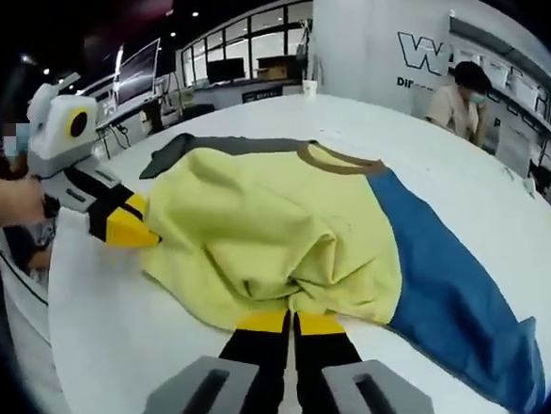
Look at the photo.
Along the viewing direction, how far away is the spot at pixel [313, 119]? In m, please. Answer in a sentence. From the lens, the spot at pixel [313, 119] is about 0.582 m away.
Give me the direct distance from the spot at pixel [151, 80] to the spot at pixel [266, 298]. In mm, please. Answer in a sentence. The 3D distance between the spot at pixel [151, 80] and the spot at pixel [266, 298] comes to 836 mm.
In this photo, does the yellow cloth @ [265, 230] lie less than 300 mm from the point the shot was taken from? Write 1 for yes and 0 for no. 1
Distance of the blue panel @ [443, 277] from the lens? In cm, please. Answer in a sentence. The blue panel @ [443, 277] appears at a camera distance of 11.1 cm.
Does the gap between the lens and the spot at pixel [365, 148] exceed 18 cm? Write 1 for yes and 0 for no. 1
